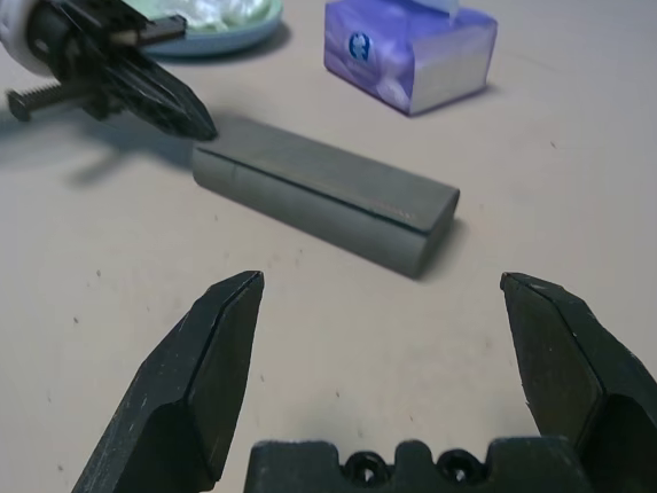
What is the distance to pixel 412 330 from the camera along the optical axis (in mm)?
205

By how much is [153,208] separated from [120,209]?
0.058ft

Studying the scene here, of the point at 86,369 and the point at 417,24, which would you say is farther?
the point at 417,24

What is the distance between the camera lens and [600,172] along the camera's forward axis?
317mm

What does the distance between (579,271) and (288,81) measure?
286 millimetres

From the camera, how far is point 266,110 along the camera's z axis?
359 mm

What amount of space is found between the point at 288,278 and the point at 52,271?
4.52 inches

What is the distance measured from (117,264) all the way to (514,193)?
23.9cm

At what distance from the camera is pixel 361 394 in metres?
0.180

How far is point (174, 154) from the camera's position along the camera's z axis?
0.305 meters

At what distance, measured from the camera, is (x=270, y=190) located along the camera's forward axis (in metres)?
0.254

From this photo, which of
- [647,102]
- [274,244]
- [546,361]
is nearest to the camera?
[546,361]

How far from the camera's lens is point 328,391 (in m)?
0.180

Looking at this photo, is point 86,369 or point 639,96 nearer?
point 86,369

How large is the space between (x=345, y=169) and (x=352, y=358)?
4.28 inches

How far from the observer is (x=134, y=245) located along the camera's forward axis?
236 millimetres

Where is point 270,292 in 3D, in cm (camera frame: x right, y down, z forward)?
(-2.8, 2.2, 21.7)

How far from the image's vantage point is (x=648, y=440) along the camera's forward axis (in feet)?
0.229

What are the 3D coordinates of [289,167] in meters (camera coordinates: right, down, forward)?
(-0.021, -0.044, 0.251)

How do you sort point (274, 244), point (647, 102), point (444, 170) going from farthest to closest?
point (647, 102), point (444, 170), point (274, 244)

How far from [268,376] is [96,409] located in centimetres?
6.5

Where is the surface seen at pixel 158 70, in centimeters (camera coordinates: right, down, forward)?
(-10.2, -10.6, 27.3)

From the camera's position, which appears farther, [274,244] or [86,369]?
[274,244]
